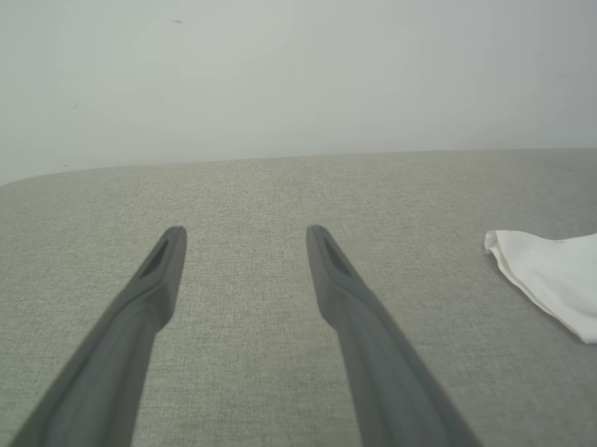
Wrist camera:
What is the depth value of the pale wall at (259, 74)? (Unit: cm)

49.4 centimetres

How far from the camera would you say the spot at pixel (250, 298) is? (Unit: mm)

206 millimetres

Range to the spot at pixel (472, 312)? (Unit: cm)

20.7 centimetres

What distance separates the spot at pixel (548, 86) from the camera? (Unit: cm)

57.5 centimetres

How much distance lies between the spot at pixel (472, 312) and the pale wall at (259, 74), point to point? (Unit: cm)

45.3 centimetres

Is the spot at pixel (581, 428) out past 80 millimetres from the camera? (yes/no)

yes

